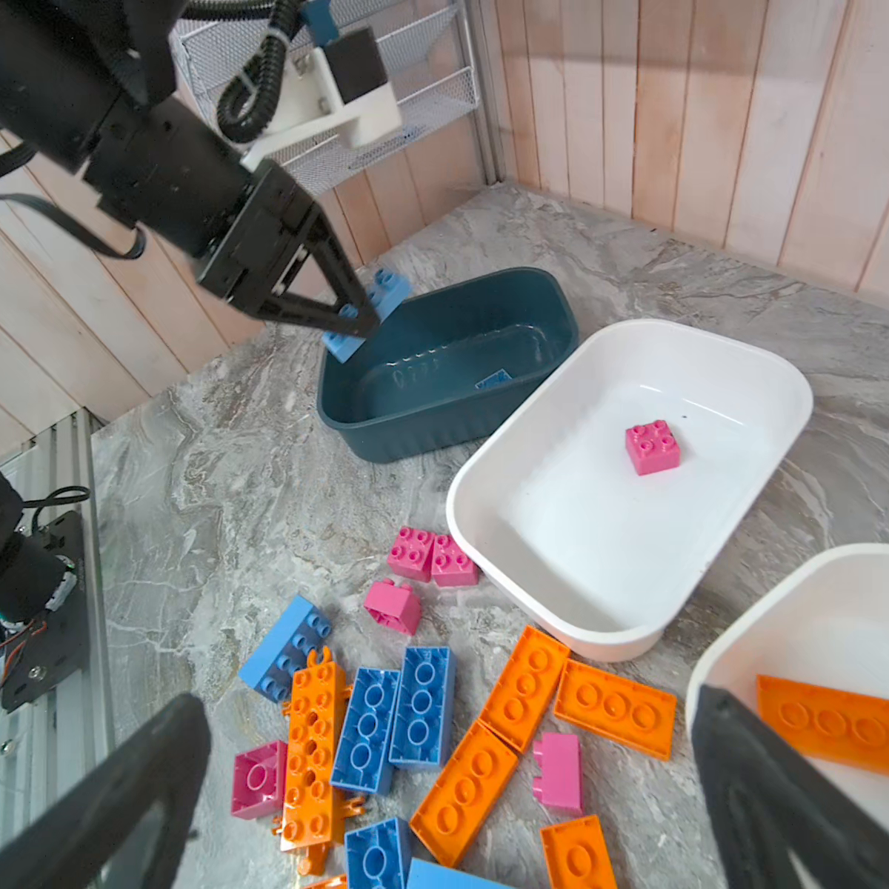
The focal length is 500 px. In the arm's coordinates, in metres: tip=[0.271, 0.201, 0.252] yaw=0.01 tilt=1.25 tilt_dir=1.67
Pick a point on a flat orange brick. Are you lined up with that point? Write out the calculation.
Flat orange brick: pixel (839, 726)
Where the gripper would land if it went straight down: (558, 861)
Gap right in the picture ~ 0.152 m
Gap up in the picture ~ 0.044 m
Picture right, in the arm's axes = (cos(yaw), sin(yaw)) = (cos(0.01), sin(0.01)) = (1.000, 0.010)
Picture up, in the arm's axes = (-sin(yaw), cos(yaw)) = (-0.010, 1.000)
Move = gap right * picture right + gap up * picture up = 0.152 * (1.000, 0.010) + 0.044 * (-0.010, 1.000) = (0.152, 0.046) m
Target = tip + move = (0.271, 0.201) + (0.152, 0.046) = (0.423, 0.247) m
Distance to move = sqrt(0.152**2 + 0.046**2) = 0.159 m
Lined up (within 0.02 m)? 0.159 >= 0.02, so no
